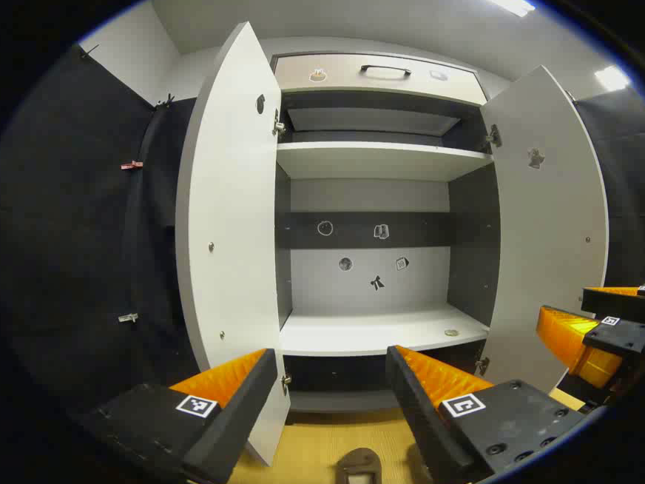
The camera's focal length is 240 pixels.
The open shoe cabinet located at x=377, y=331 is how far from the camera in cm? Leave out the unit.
50.0
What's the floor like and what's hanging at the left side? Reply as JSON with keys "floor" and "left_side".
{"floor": "light yellowish wood-look", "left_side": "black sheet or curtain"}
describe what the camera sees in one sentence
A wide-angle view of a mostly empty white and dark grey cabinet with both doors open and a few small stickers on it, with black and orange gripper fingers in the foreground.
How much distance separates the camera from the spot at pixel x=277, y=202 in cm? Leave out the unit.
52.5
